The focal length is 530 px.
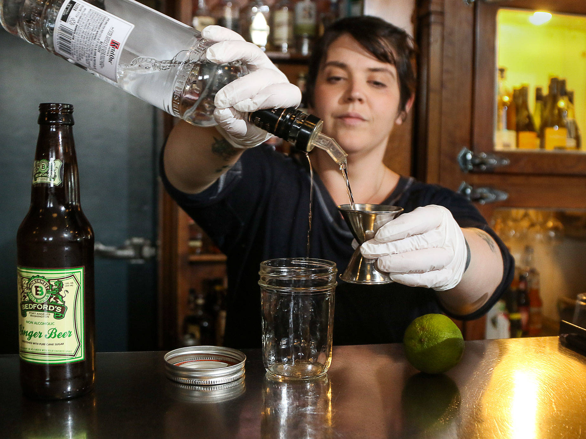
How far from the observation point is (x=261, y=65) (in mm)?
984

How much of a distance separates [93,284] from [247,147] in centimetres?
52

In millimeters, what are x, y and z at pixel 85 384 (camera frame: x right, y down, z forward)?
(-289, 231, 738)

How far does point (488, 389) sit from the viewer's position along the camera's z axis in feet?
2.60

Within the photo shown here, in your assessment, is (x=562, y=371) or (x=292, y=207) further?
(x=292, y=207)

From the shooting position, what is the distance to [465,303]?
1201 mm

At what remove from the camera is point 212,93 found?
38.3 inches

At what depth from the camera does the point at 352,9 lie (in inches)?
87.0

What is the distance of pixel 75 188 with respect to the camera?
28.8 inches

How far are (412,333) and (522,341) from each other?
325 mm

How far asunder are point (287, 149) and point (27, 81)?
1439mm

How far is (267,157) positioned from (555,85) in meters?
1.52

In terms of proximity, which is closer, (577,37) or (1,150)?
(577,37)

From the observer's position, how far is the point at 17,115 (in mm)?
2685

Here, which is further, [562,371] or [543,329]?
[543,329]

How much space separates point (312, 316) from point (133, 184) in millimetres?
2208

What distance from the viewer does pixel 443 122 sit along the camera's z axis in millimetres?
2141

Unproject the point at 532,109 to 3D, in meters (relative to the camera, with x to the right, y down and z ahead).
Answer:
(1.05, -0.48, 2.33)

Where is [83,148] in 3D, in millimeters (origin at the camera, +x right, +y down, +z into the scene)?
(-1084, -368, 2737)

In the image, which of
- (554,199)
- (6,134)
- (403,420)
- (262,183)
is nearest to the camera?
(403,420)

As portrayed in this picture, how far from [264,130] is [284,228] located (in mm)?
437

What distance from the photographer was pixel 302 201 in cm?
146

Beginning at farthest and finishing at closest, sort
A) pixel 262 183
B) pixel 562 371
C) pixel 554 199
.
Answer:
pixel 554 199, pixel 262 183, pixel 562 371
